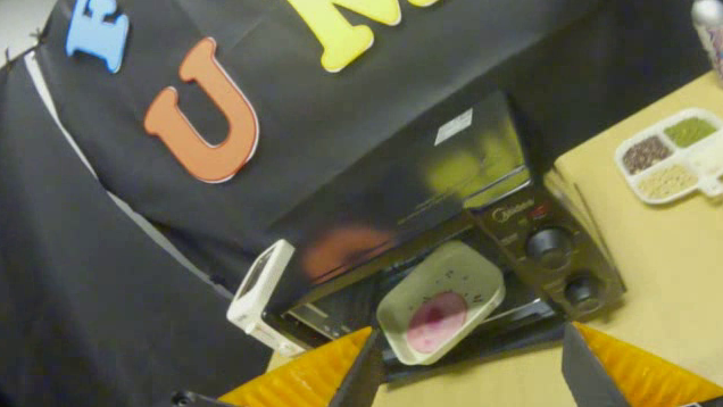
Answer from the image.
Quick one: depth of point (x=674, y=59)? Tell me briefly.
Point (x=674, y=59) appears at a camera distance of 41.7 centimeters.

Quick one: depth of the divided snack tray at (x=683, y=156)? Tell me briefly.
The divided snack tray at (x=683, y=156) appears at a camera distance of 30.5 centimeters.

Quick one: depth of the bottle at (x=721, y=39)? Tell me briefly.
The bottle at (x=721, y=39) appears at a camera distance of 25.2 centimeters.

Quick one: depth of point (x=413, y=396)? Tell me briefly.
Point (x=413, y=396) appears at a camera distance of 37.6 centimeters.

